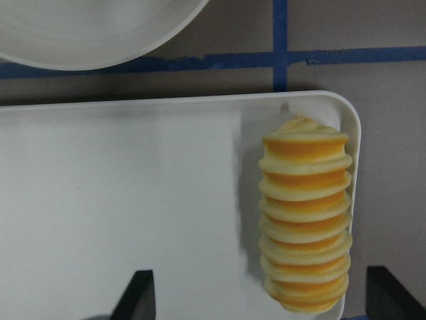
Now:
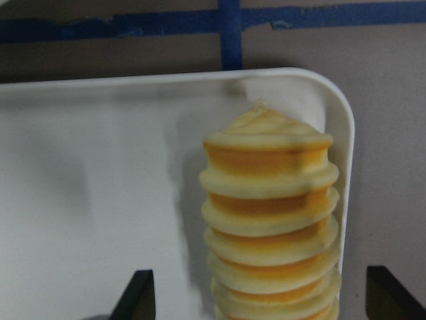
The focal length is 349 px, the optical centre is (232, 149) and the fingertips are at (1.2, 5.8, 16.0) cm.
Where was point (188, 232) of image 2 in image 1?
[242, 208]
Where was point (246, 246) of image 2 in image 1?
[292, 209]
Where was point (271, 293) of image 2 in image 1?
[308, 242]
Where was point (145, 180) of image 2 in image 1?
[216, 168]
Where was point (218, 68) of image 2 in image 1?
[270, 90]
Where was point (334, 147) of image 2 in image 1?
[348, 144]
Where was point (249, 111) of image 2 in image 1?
[293, 119]
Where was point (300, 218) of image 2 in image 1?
[328, 189]
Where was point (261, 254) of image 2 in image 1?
[302, 214]
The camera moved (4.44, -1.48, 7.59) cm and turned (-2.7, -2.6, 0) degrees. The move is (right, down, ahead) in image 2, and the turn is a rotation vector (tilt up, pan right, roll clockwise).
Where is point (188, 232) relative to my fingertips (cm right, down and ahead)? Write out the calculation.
Match in image 1: (242, 208)
Lens distortion: small
With the camera's turn undone = (242, 208) rotated by (2.7, 2.6, 0) degrees = (258, 191)
Disparity in x = 258 - 188 = 70 px
Pixels from centre = 258 - 232 = 26 px
Depth = (focal length · move right - pixels from centre · move ahead) / disparity = (349 · 4.44 - 26 · 7.59) / 70 = (1549.56 - 197.34) / 70 = 1352.22 / 70 = 19.3 cm
Right of the camera = (x - centre x) · depth / focal length = (188 - 232) · 19.3 / 349 = -2.4 cm
Down from the camera = (y - centre y) · depth / focal length = (232 - 149) · 19.3 / 349 = 4.6 cm
Offset = (right, down, depth) - fingertips = (-2.4, 4.6, 19.3) - (1.2, 5.8, 16.0) = (-3.6, -1.2, 3.3) cm
Is that point where the fingertips would close? no
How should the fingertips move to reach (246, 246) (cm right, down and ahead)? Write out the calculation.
Match in image 1: (292, 209)
Lens distortion: small
With the camera's turn undone = (292, 209) rotated by (2.7, 2.6, 0) degrees = (308, 193)
Disparity in x = 308 - 246 = 62 px
Pixels from centre = 308 - 232 = 76 px
Depth = (focal length · move right - pixels from centre · move ahead) / disparity = (349 · 4.44 - 76 · 7.59) / 62 = (1549.56 - 576.84) / 62 = 972.72 / 62 = 15.7 cm
Right of the camera = (x - centre x) · depth / focal length = (246 - 232) · 15.7 / 349 = 0.6 cm
Down from the camera = (y - centre y) · depth / focal length = (246 - 149) · 15.7 / 349 = 4.4 cm
Offset = (right, down, depth) - fingertips = (0.6, 4.4, 15.7) - (1.2, 5.8, 16.0) = (-0.6, -1.4, -0.3) cm
Is that point where the fingertips would close? maybe
